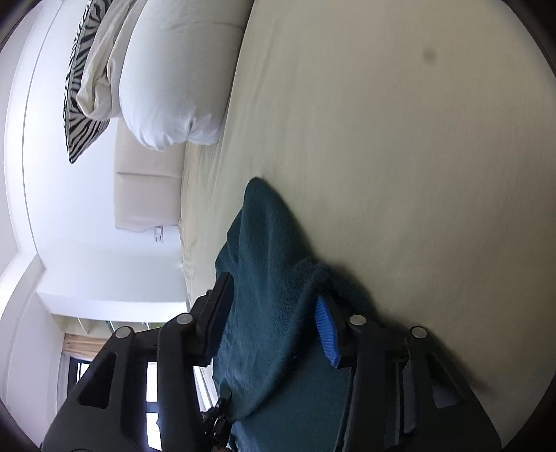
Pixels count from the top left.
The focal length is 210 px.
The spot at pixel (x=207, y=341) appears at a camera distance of 6.7 cm.
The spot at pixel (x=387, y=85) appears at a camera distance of 6.7 cm.
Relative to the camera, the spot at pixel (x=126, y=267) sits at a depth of 169.6 cm.
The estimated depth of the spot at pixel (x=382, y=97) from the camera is 7.1 cm.
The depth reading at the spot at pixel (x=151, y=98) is 24.0 cm.
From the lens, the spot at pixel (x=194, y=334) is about 6.9 cm away.
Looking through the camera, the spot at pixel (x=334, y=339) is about 6.8 cm away.
